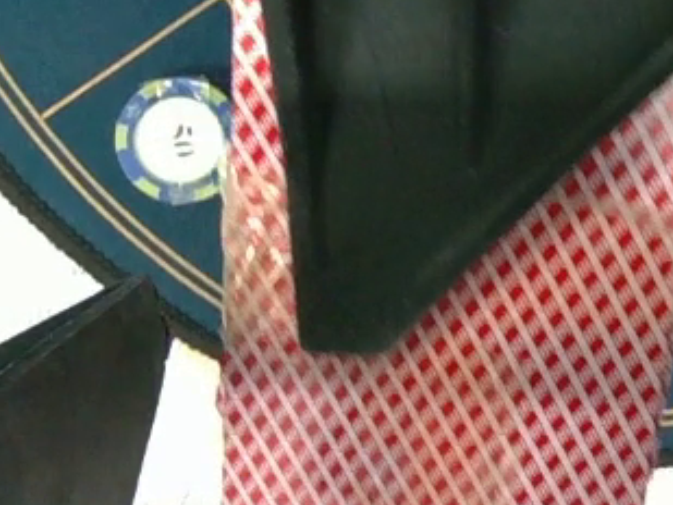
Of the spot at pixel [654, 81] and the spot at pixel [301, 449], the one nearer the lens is the spot at pixel [654, 81].
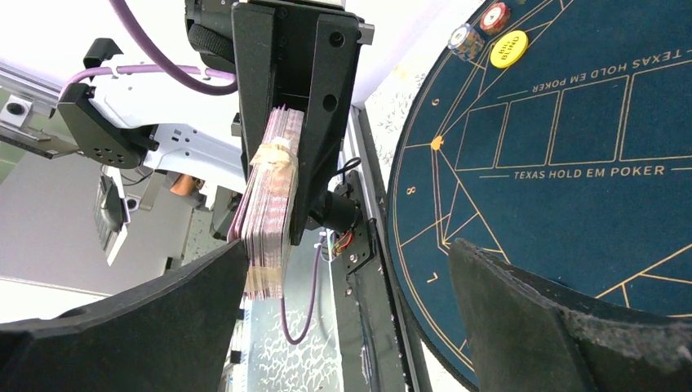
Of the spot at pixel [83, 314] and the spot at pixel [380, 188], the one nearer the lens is the spot at pixel [83, 314].
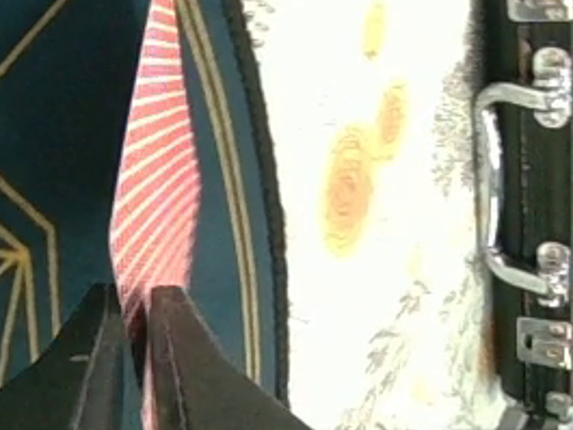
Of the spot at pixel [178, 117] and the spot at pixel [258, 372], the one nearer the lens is the spot at pixel [178, 117].
